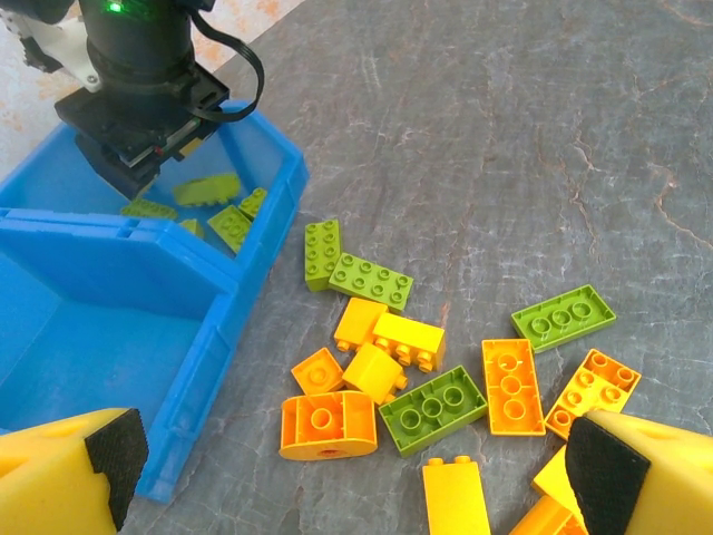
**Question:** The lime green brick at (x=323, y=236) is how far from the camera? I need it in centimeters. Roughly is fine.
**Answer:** From the lens, the lime green brick at (x=323, y=236) is about 39 centimeters away.

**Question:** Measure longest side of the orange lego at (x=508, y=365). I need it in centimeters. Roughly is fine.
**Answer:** Lengthwise, the orange lego at (x=508, y=365) comes in at around 6 centimeters.

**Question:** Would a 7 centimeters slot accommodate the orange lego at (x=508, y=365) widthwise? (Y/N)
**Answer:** Y

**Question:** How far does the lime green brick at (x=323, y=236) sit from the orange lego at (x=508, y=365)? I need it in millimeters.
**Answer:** Measured in 3D, the distance from the orange lego at (x=508, y=365) to the lime green brick at (x=323, y=236) is 188 millimeters.

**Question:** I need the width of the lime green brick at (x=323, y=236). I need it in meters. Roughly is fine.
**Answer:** Edge to edge, the lime green brick at (x=323, y=236) spans 0.03 meters.

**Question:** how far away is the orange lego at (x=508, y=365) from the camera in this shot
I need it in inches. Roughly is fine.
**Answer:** From the viewpoint of this photo, the orange lego at (x=508, y=365) is 12 inches away.

